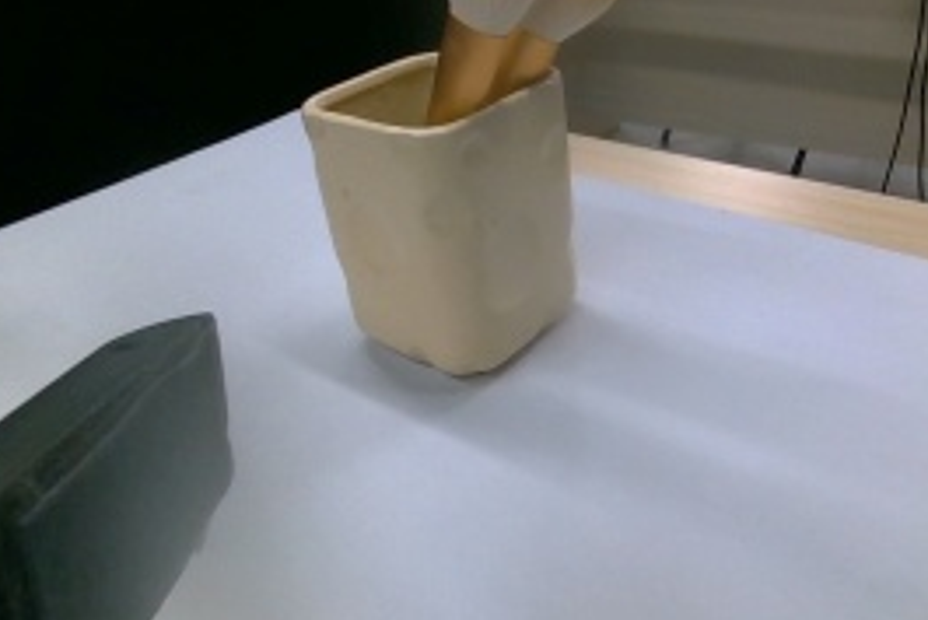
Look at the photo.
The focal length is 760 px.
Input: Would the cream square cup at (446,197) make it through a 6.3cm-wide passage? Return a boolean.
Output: false
